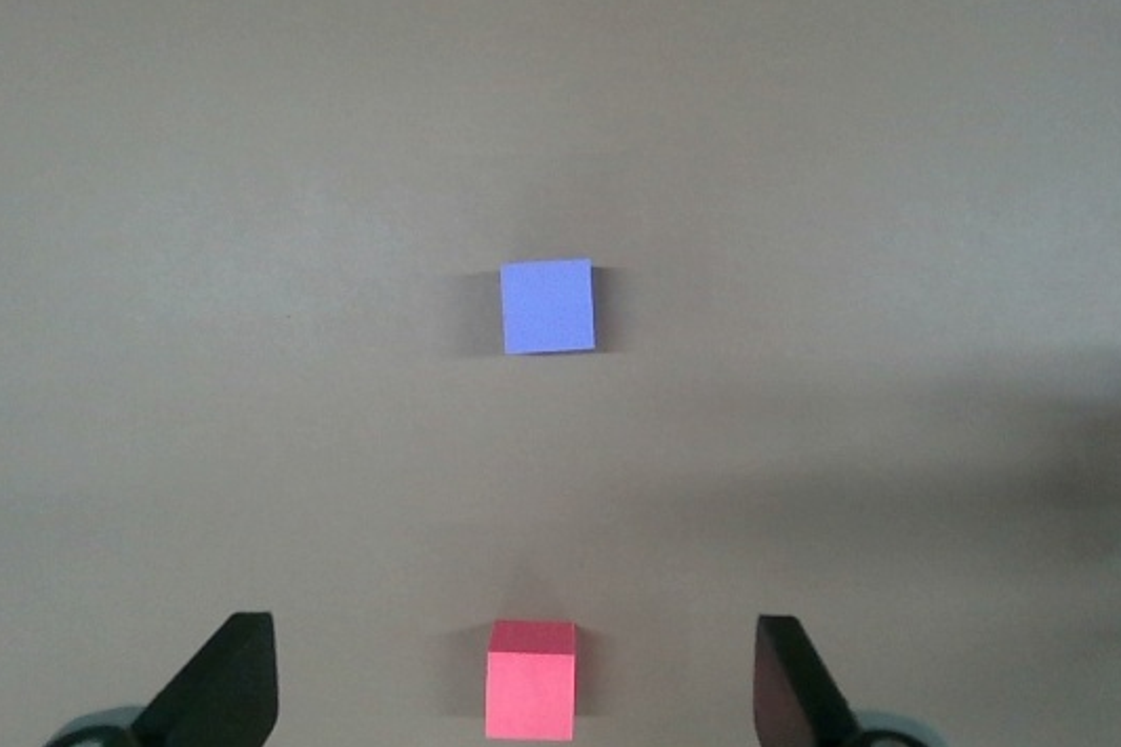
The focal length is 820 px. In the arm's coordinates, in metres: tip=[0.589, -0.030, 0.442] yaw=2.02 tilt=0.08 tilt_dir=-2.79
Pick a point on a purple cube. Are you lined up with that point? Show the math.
Purple cube: pixel (547, 293)
Spot straight below the gripper: (549, 434)
Gap right in the picture ~ 0.002 m
Gap up in the picture ~ 0.101 m
Picture right, in the arm's axes = (cos(yaw), sin(yaw)) = (cos(2.02), sin(2.02)) = (-0.434, 0.901)
Picture up, in the arm's axes = (-sin(yaw), cos(yaw)) = (-0.901, -0.434)
Move = gap right * picture right + gap up * picture up = 0.002 * (-0.434, 0.901) + 0.101 * (-0.901, -0.434) = (-0.092, -0.042) m
New position = tip + move = (0.589, -0.030) + (-0.092, -0.042) = (0.497, -0.072) m
Distance to move = sqrt((-0.092)**2 + (-0.042)**2) = 0.101 m
Lined up (within 0.02 m)? 0.101 >= 0.02, so no
